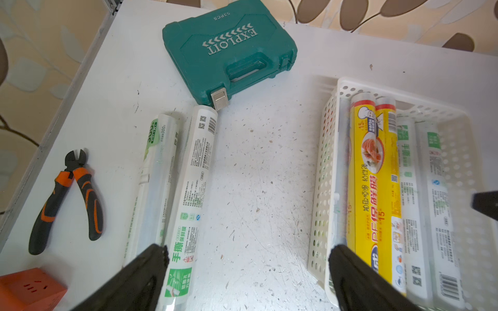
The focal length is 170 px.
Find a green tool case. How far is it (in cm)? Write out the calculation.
Location: (228, 51)
Edges: (180, 74), (276, 20)
Span in the image = sqrt((276 - 180)**2 + (74 - 20)**2) = 110 px
Real span ~ 24.3 cm
Depth = focal length * real span / span in the image = 170 * 24.3 / 110 = 37.6 cm
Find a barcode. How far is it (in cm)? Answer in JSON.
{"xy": [212, 125], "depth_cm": 31.8}
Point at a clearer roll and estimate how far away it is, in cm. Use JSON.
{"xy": [155, 171], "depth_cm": 28.0}
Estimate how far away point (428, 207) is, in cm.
30.0
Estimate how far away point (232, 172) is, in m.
0.34
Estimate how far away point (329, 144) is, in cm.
31.0
